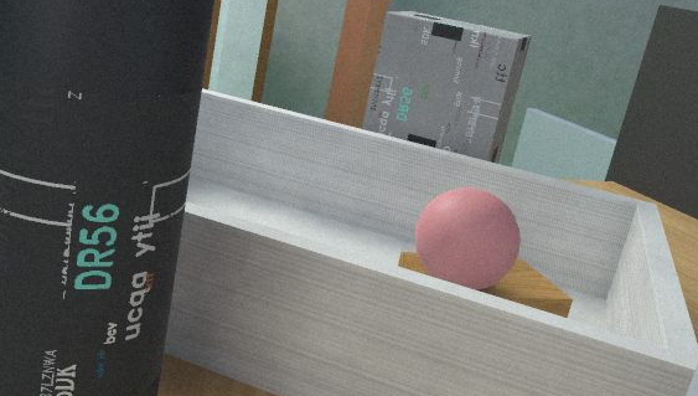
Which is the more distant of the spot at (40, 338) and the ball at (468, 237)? The ball at (468, 237)
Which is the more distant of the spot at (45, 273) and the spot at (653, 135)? The spot at (653, 135)
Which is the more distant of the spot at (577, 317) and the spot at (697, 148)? The spot at (697, 148)
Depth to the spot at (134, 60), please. 22.7 cm
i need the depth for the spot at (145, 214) 24.9 cm
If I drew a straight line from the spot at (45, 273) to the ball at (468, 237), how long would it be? 23.5 cm
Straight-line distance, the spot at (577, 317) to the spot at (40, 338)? 37.3 cm
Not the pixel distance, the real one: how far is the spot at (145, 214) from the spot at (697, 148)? 74.4 cm
